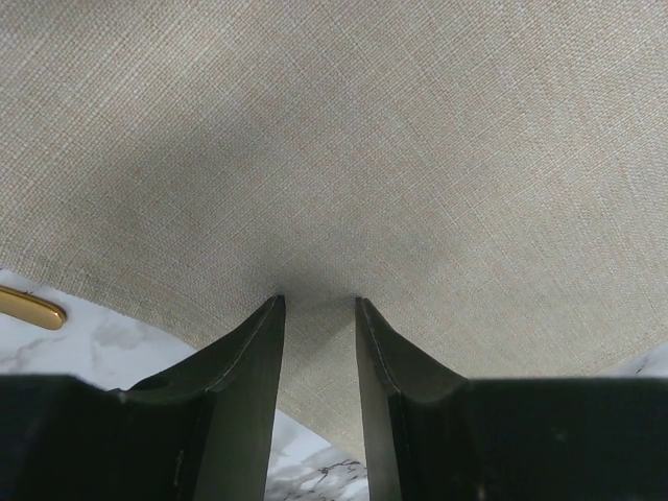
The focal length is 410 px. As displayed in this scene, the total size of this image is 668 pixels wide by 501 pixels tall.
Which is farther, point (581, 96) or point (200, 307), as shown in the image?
point (200, 307)

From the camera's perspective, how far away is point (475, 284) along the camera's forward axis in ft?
0.505

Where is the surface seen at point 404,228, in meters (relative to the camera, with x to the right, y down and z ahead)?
(0.023, -0.009, 0.140)

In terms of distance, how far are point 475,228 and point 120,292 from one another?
4.98 inches

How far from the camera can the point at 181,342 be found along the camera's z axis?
0.159 m

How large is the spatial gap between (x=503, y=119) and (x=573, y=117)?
0.022 meters

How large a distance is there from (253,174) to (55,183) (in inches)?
2.29

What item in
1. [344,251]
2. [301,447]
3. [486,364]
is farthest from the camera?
[301,447]

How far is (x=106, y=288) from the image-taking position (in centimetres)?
14.1

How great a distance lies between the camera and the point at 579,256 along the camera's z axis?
151 millimetres

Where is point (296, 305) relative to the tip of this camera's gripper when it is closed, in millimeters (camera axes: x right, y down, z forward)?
(-9, 0, 4)

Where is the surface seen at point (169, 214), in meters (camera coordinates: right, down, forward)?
(-0.054, -0.013, 0.131)

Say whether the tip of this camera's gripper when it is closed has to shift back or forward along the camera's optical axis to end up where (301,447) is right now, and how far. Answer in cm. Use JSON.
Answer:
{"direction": "forward", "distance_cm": 4.7}

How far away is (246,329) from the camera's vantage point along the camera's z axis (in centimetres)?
11.0

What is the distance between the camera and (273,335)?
12.1 centimetres

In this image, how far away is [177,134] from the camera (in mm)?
118

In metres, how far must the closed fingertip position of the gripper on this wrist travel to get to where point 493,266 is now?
0.066

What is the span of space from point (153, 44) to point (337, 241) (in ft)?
0.257

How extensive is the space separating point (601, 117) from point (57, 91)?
0.521ft

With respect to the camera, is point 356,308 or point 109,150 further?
point 356,308

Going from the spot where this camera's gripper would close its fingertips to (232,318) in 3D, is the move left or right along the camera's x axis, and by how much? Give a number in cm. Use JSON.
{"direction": "left", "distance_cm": 3.3}

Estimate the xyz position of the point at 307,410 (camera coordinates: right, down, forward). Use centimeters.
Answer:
(-1.3, 7.0, 18.3)

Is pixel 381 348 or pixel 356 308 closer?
pixel 381 348

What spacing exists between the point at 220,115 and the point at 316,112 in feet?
0.091

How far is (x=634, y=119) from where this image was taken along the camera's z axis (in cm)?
12.6

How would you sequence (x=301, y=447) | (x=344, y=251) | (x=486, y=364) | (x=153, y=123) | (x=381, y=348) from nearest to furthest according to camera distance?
(x=381, y=348), (x=153, y=123), (x=344, y=251), (x=486, y=364), (x=301, y=447)

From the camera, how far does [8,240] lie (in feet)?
0.412
